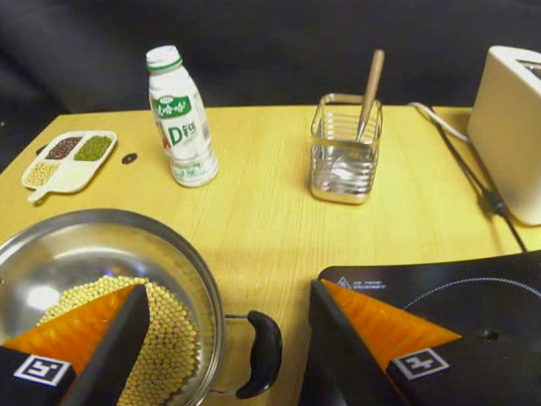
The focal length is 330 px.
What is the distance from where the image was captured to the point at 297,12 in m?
0.512

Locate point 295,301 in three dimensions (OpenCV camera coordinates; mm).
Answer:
(27, 112, 306)

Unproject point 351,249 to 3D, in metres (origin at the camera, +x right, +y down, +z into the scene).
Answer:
(0.089, 0.060, 0.346)

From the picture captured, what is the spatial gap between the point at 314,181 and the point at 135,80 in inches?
20.53

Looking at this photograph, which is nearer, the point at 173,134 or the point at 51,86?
the point at 173,134

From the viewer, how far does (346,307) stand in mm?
130

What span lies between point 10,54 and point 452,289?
904 millimetres

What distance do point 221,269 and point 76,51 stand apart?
24.45 inches

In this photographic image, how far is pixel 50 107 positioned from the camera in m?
0.628

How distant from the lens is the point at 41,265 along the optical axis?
0.894ft

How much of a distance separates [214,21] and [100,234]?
506 millimetres

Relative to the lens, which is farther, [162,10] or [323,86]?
[323,86]

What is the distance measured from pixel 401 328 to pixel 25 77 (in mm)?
852

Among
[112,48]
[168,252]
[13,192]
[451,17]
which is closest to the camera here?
[168,252]

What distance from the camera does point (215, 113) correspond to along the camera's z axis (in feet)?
1.873

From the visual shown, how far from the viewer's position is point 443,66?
579 mm

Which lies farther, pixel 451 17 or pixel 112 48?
pixel 112 48

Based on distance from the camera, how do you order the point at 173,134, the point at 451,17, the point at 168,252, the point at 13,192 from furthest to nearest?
the point at 451,17
the point at 13,192
the point at 173,134
the point at 168,252

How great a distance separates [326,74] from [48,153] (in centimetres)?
58.6

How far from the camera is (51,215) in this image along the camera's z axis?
398mm

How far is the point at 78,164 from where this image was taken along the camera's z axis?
450 mm

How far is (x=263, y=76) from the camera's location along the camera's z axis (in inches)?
24.77

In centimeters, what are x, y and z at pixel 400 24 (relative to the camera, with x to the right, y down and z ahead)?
(27.8, -38.4, 51.5)
